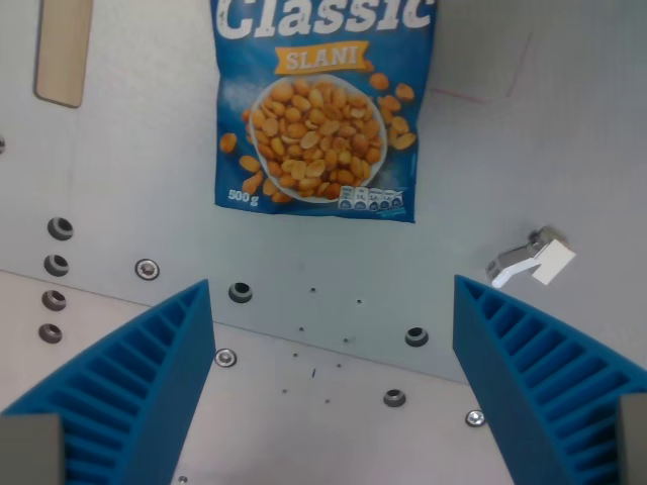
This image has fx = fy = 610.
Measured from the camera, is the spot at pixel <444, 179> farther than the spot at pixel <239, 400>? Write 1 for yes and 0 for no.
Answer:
0
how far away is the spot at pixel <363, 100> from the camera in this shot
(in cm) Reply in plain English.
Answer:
The camera is separated from the spot at pixel <363, 100> by 36.6 cm.
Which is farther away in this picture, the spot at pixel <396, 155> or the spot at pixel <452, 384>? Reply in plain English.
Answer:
Given the spot at pixel <396, 155> and the spot at pixel <452, 384>, the farther one from the lens is the spot at pixel <452, 384>.
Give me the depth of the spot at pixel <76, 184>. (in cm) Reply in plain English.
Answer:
Relative to the camera, the spot at pixel <76, 184> sits at a depth of 43.1 cm.
